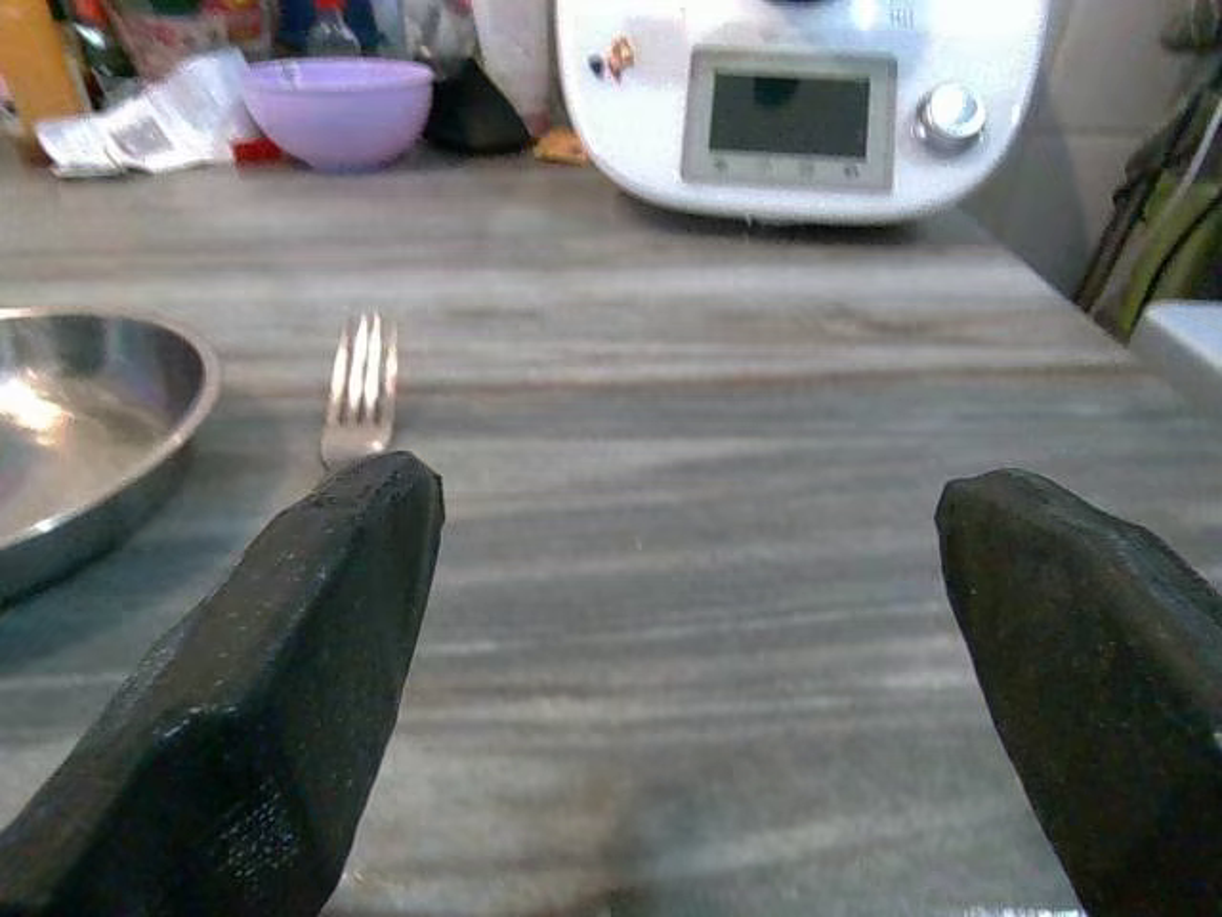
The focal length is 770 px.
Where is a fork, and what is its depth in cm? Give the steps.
Location: (361, 383)
Edge pixels: (329, 385), (396, 394)
Size in pixels = sqrt((396 - 329)^2 + (394 - 385)^2) = 68 px
Actual size ≈ 2.6 cm
Depth = focal length * actual size / size in pixels = 770 * 2.6 / 68 = 29.4 cm
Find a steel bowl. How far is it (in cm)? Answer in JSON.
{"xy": [75, 432], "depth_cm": 24.8}
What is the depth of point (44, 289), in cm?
37.3
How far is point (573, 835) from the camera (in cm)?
15.0
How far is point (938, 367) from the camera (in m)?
0.322
